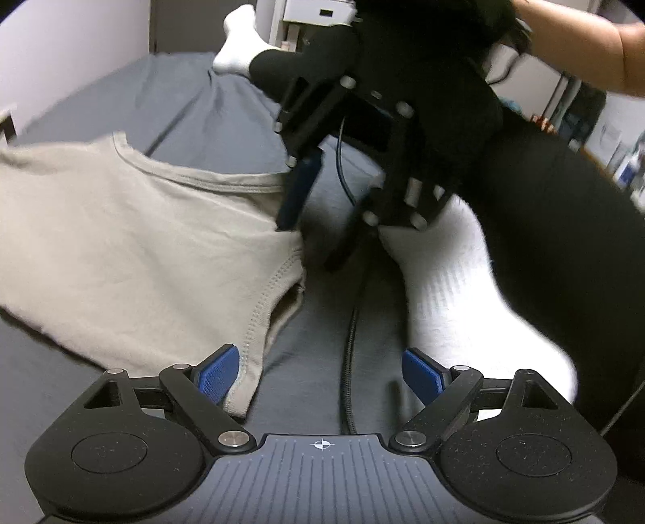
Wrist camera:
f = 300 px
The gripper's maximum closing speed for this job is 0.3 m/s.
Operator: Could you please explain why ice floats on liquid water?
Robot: Ice floats because it is less dense than liquid water.
Operator: Tell me the distance from the viewpoint to the beige T-shirt at x=133, y=241.
Robot: Around 18.5 centimetres.
Operator: Find out if the spot at x=438, y=134 is farther than 30 centimetres from the camera
Robot: No.
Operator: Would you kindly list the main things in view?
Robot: T-shirt, grey sheet, white socks, person's legs, two grippers, cable
Operator: Report the depth value at the spot at x=209, y=319.
Robot: Around 17.2 centimetres.
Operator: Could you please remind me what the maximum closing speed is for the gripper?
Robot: 0.3 m/s
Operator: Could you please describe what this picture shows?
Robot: A beige T-shirt lies on a grey sheet between two black grippers with blue pads, while a person in dark trousers and white socks sits on the bed.
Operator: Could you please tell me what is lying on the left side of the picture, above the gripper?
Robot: A beige T-shirt
Operator: In this image, is the grey bed sheet at x=181, y=100 over 54 centimetres away from the camera?
Robot: No.
